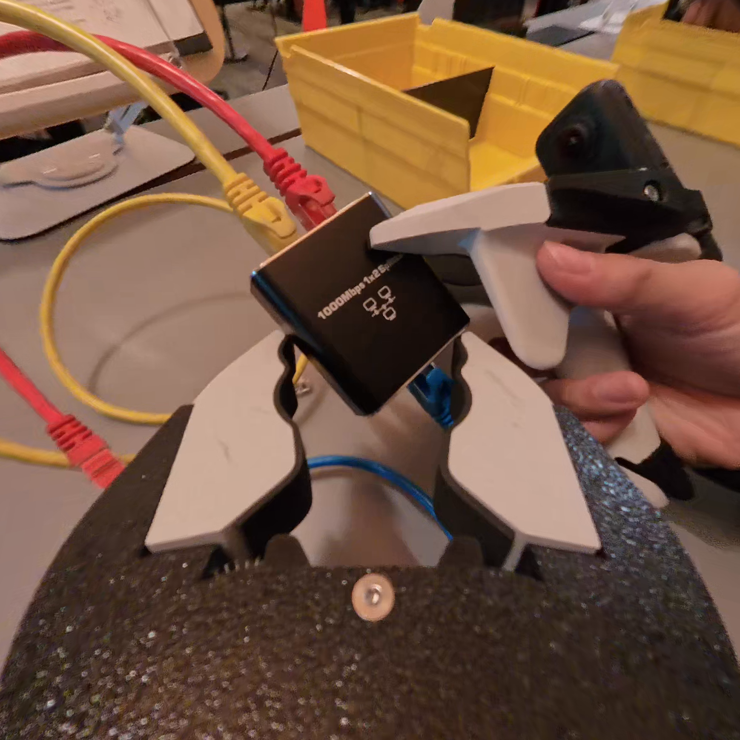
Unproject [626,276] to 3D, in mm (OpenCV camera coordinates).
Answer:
(80, -30, 105)

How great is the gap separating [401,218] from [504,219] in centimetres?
3.1

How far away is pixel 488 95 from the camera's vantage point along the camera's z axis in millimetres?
409

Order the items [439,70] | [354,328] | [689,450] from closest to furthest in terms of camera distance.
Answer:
[354,328] < [689,450] < [439,70]

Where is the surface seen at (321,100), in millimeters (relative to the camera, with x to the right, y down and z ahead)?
(-51, -290, 361)

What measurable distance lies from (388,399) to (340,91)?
1.175 feet

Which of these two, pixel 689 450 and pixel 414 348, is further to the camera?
pixel 689 450

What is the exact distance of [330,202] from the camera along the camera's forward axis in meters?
0.118

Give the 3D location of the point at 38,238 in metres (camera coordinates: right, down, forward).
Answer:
(-0.318, -0.128, 0.333)

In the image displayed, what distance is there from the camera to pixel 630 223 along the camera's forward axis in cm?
11.4

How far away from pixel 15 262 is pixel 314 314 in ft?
1.235

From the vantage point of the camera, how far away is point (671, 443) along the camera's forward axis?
0.140 m

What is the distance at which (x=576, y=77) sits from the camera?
33.7cm

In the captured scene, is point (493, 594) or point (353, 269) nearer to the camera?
point (493, 594)

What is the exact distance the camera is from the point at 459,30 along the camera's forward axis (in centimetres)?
39.9

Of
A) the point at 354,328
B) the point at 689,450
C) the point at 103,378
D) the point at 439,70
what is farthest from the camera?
the point at 439,70

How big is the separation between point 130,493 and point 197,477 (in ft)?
0.040

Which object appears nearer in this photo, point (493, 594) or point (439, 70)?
point (493, 594)

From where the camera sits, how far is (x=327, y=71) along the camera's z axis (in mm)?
324

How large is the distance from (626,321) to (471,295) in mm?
63

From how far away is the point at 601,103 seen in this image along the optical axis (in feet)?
0.522

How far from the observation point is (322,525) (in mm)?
188

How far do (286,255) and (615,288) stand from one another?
0.103 meters
